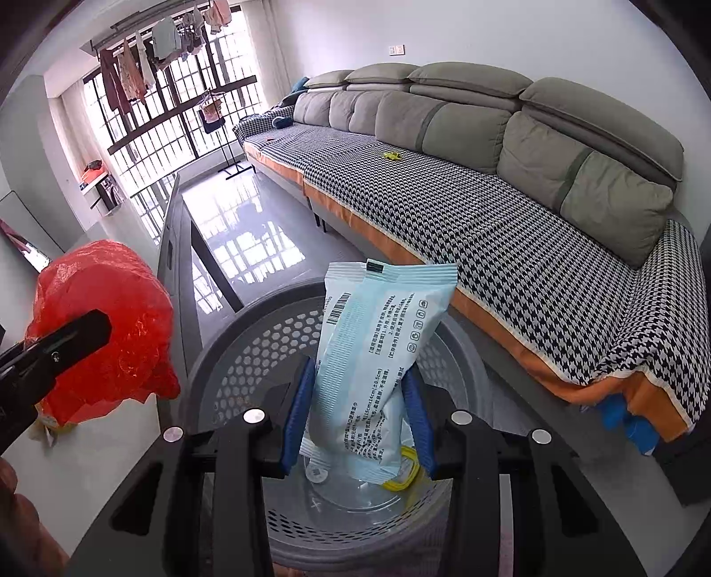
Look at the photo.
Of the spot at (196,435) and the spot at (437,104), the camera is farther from the spot at (437,104).
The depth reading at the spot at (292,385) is 95 mm.
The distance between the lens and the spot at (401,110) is 1151 mm.
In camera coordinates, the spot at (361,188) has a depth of 916 mm.
